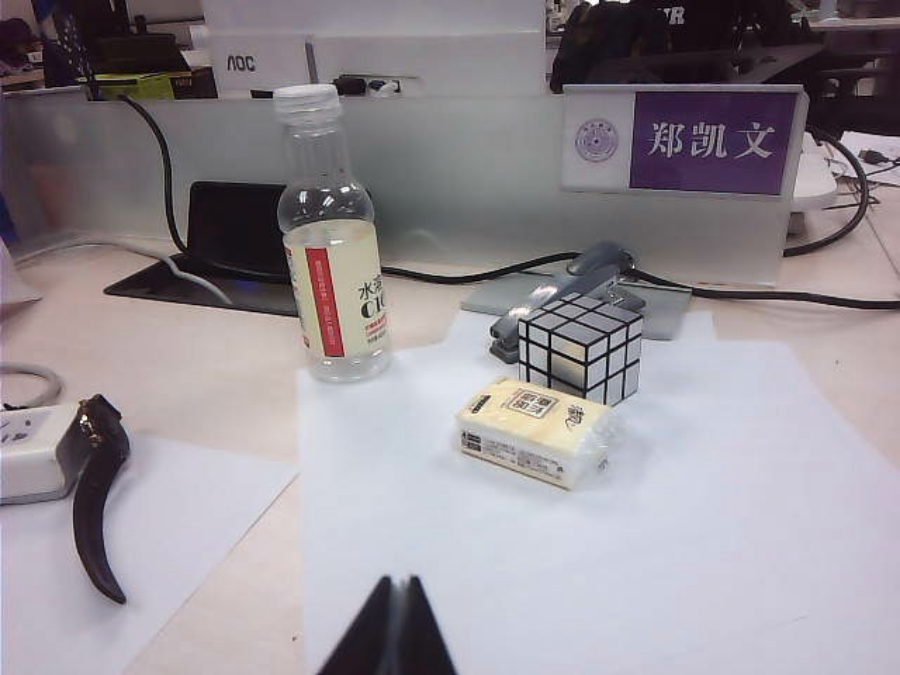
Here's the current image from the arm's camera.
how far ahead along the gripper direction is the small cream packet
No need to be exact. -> About 8 inches.
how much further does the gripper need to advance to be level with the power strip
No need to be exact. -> That'd be 8 inches.
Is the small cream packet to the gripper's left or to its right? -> It's right for the small cream packet.
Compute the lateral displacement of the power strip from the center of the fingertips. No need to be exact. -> It comes to 10 inches to the left.
